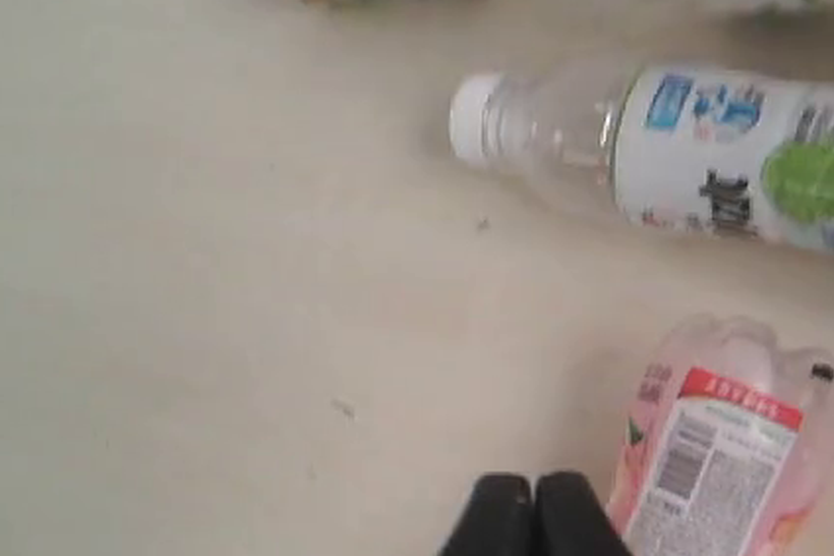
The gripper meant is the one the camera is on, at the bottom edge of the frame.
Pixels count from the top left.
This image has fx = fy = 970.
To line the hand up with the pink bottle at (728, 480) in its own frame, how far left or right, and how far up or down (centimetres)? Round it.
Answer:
Right 6 cm and down 8 cm
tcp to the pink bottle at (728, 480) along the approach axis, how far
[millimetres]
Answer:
147 mm
